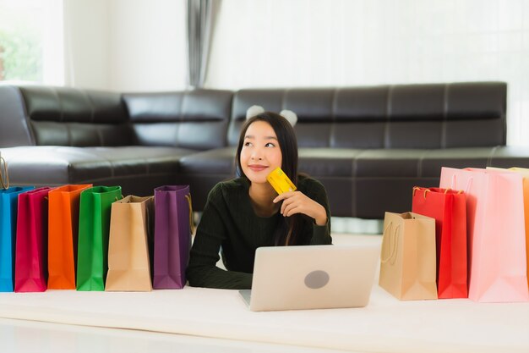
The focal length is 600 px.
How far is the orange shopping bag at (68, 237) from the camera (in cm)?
148.9
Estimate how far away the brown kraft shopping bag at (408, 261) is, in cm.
138.4
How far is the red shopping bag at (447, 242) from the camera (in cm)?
140.3
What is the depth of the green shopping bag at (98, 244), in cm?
147.5
